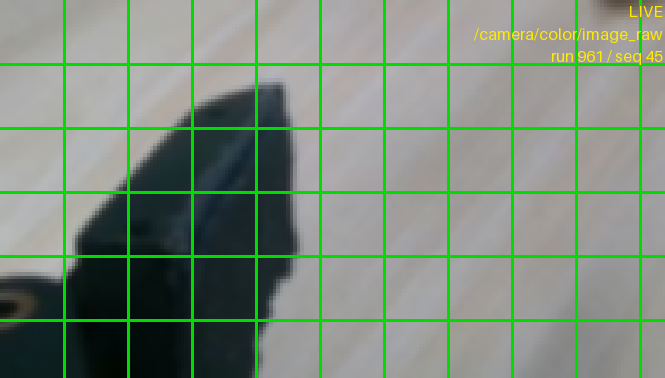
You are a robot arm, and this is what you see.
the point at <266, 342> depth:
17.4cm
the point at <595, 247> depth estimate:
17.8cm
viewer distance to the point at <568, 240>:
17.9cm
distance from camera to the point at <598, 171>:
18.8cm
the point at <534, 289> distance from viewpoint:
17.4cm
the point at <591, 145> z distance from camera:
19.2cm
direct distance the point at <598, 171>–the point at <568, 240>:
2.0cm
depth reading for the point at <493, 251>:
18.0cm
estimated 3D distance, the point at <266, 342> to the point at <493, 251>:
5.1cm
